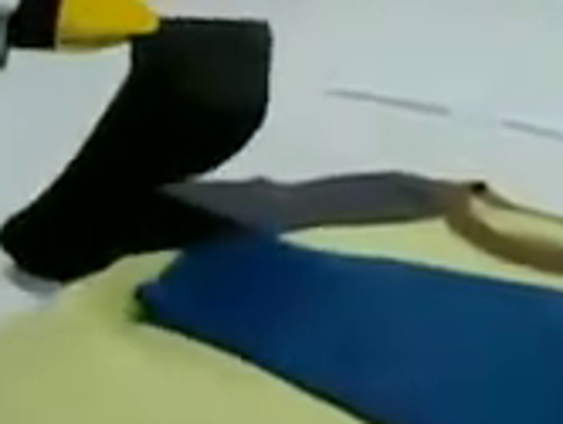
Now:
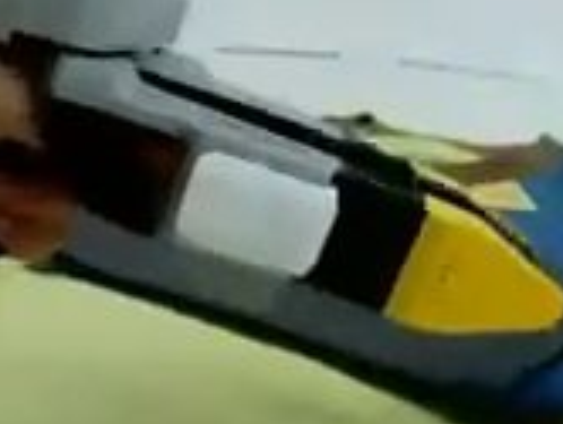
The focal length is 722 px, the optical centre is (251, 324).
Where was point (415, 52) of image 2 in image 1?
[518, 109]
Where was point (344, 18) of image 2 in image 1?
[444, 64]
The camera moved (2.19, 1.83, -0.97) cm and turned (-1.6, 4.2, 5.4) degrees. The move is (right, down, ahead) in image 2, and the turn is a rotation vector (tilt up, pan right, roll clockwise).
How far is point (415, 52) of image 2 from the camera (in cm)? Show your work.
Same point in image 1: (518, 109)
Lens distortion: too large to triangulate
Depth ~ 55.5 cm
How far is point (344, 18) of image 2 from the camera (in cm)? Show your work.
Same point in image 1: (444, 64)
Lens distortion: too large to triangulate
Depth ~ 68.2 cm
